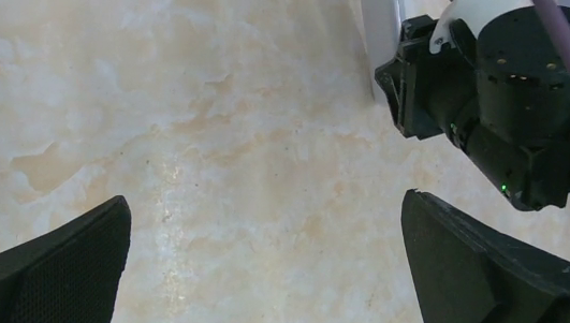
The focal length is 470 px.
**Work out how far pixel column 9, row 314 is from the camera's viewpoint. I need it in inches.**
around 3.1 inches

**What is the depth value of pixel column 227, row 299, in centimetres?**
around 37.8 centimetres

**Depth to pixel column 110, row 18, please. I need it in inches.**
around 12.8 inches

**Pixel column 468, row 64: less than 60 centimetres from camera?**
yes

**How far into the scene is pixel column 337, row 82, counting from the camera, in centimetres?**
around 45.7 centimetres

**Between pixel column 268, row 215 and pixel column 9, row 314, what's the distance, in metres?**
around 0.329 metres

